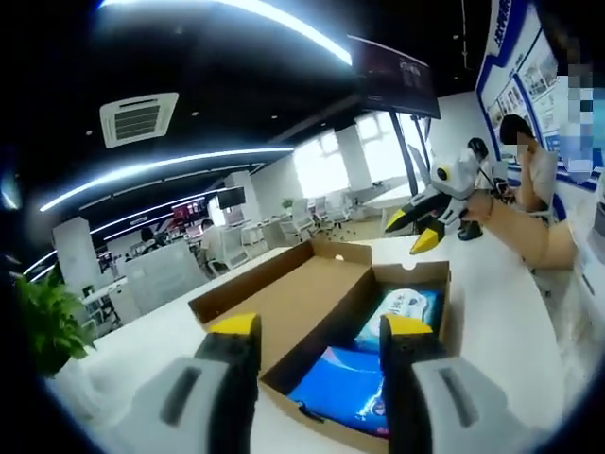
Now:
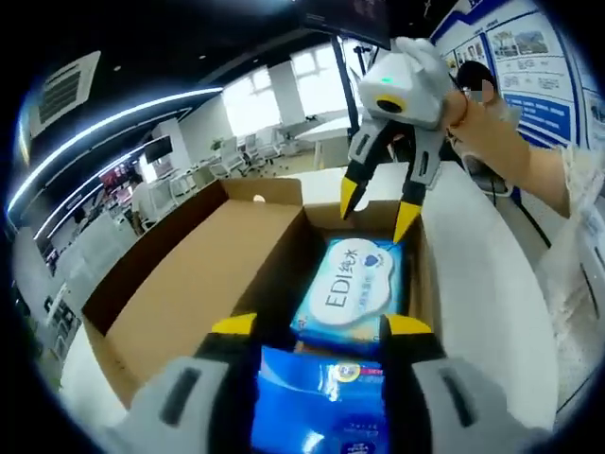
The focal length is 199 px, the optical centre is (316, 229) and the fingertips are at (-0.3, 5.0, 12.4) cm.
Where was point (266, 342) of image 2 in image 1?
[333, 345]
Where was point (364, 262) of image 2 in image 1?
[408, 302]
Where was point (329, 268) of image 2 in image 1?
[385, 306]
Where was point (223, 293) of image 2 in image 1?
[306, 320]
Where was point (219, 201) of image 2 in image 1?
[308, 257]
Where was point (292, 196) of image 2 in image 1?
[364, 257]
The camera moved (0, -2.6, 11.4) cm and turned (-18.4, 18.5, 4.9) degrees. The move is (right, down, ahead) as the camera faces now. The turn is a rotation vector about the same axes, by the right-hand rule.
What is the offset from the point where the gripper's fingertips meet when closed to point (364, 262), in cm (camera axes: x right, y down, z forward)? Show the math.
Same point in image 1: (408, 302)
Lens distortion: too large to triangulate
Estimated depth ≈ 19.9 cm
Right of the camera = (x - centre x) · depth / focal length = (364 - 316) · 19.9 / 199 = 4.8 cm
Down from the camera = (y - centre y) · depth / focal length = (262 - 229) · 19.9 / 199 = 3.3 cm
Offset = (right, down, depth) - fingertips = (4.8, 3.3, 19.9) - (-0.3, 5.0, 12.4) = (5.1, -1.7, 7.5) cm
Is that point where the fingertips would close? no
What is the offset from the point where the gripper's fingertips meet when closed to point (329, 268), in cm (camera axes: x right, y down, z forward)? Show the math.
Same point in image 1: (385, 306)
Lens distortion: too large to triangulate
Estimated depth ≈ 20.7 cm
Right of the camera = (x - centre x) · depth / focal length = (329 - 316) · 20.7 / 199 = 1.4 cm
Down from the camera = (y - centre y) · depth / focal length = (268 - 229) · 20.7 / 199 = 4.1 cm
Offset = (right, down, depth) - fingertips = (1.4, 4.1, 20.7) - (-0.3, 5.0, 12.4) = (1.7, -0.9, 8.3) cm
Is that point where the fingertips would close? no
